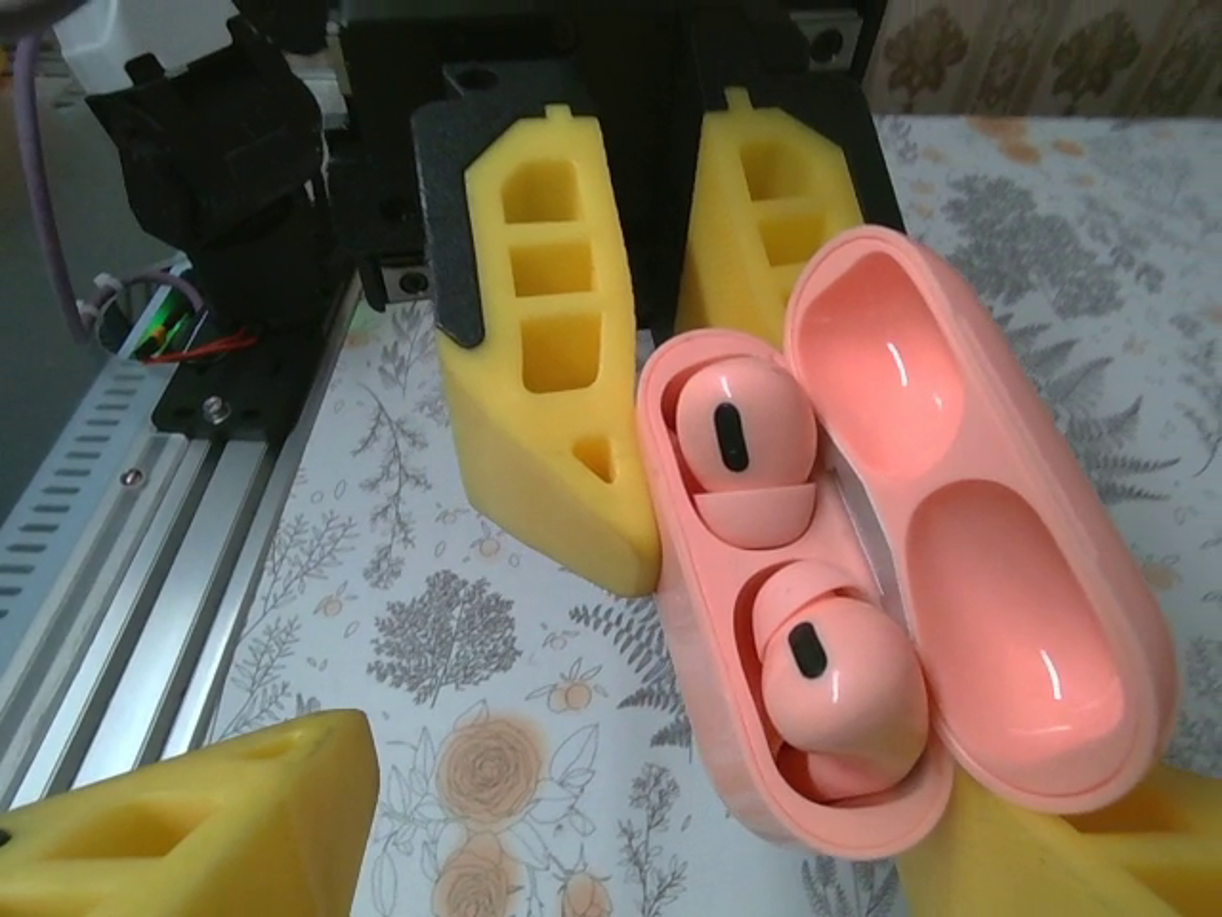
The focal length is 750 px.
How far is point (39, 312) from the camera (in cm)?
44.4
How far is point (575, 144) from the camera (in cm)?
10.2
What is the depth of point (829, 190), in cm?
10.5
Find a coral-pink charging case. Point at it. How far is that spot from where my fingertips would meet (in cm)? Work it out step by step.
Where the fingertips would meet: pixel (626, 742), depth ≈ 9.3 cm
Coral-pink charging case: pixel (1033, 619), depth ≈ 6.8 cm
Ahead = object depth − fingertip depth = 6.8 − 9.3 = -2.5 cm
Right of the fingertips ≈ 3.7 cm
Down from the fingertips ≈ -2.1 cm
Straight-line distance = √(ahead² + right² + down²) = √((-2.5)² + 3.7² + (-2.1)²) = 4.9 cm
